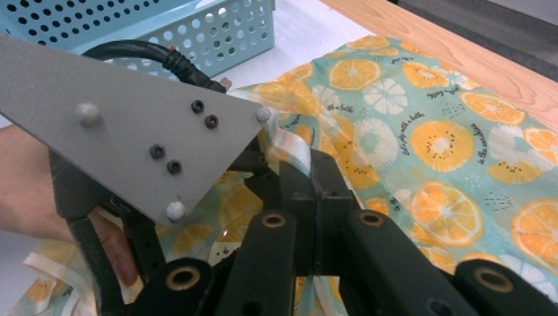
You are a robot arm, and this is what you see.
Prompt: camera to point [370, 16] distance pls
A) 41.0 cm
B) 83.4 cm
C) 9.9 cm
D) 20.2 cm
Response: A)

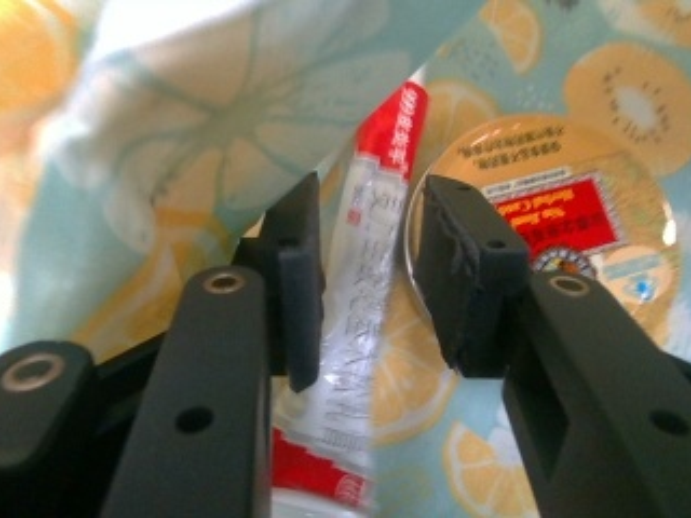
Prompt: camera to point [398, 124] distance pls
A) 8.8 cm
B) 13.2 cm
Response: B)

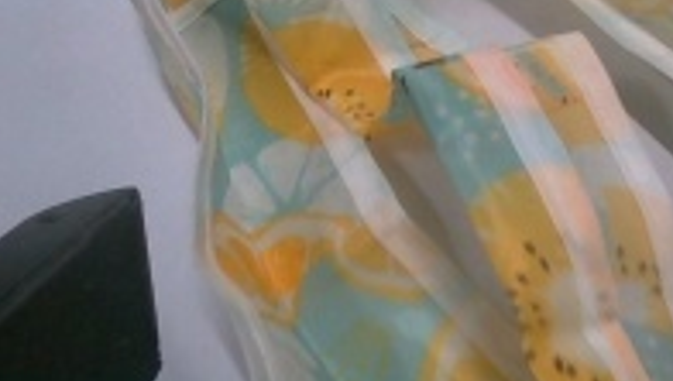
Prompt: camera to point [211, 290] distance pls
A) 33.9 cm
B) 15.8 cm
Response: B)

